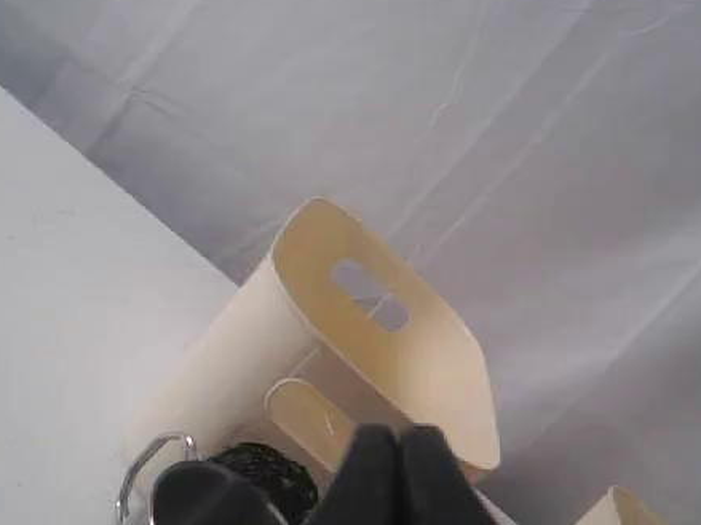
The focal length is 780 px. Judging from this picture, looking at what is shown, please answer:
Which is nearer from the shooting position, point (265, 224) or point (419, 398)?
point (419, 398)

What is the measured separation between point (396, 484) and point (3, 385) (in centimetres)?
37.7

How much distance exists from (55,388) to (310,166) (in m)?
0.371

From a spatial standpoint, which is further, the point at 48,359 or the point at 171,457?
the point at 48,359

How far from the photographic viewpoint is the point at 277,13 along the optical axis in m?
0.720

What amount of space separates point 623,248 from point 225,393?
485 millimetres

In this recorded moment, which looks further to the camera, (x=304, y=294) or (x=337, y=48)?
(x=337, y=48)

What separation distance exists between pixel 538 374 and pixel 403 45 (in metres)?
0.352

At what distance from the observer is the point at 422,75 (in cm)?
72.2

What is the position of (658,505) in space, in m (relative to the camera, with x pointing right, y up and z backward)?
(0.327, -0.257, -0.822)

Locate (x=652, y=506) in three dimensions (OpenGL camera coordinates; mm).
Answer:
(317, -257, -815)

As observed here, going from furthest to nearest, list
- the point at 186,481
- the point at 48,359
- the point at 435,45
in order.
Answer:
the point at 435,45 → the point at 48,359 → the point at 186,481

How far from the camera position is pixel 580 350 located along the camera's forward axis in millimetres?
781

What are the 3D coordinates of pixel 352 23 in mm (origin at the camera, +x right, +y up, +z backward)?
(2, 216, -716)

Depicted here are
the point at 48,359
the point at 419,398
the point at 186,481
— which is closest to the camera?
the point at 186,481

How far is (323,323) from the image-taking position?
63.4 centimetres

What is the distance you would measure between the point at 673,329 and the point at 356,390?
49.7cm

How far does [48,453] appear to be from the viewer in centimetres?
40.6

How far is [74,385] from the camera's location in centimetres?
46.2

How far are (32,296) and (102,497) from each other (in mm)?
151

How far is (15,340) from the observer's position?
1.495ft

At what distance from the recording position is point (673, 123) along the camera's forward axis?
28.04 inches

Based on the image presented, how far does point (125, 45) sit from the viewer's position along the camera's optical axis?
0.741m
